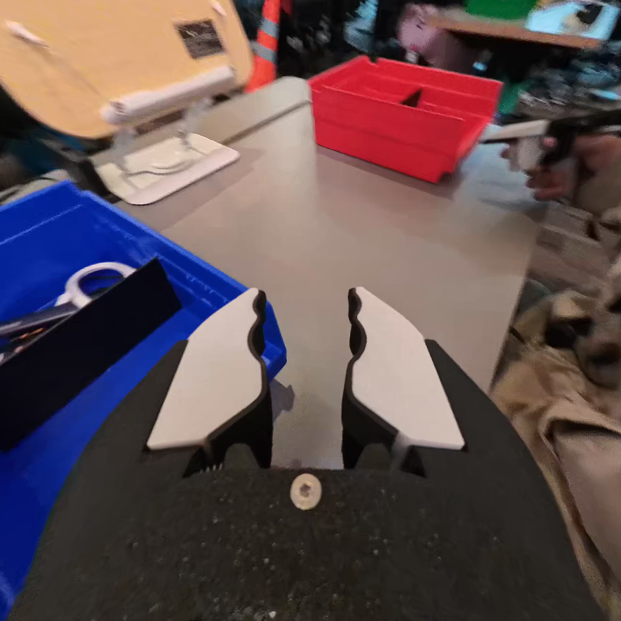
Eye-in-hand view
<question>The blue bin at (214, 289): less than 40 cm from camera? Write 1 for yes and 0 for no.</question>
<answer>1</answer>
<question>Where along the depth axis is the red bin at (386, 135), counting from the camera? In cm, please.</question>
<answer>44.5</answer>
<question>Which is farther out, the point at (361, 5) or the point at (11, 427)?</question>
<answer>point at (361, 5)</answer>
<question>what is distance of the point at (46, 421) to the camera
In cm, please.</question>
<answer>23.2</answer>
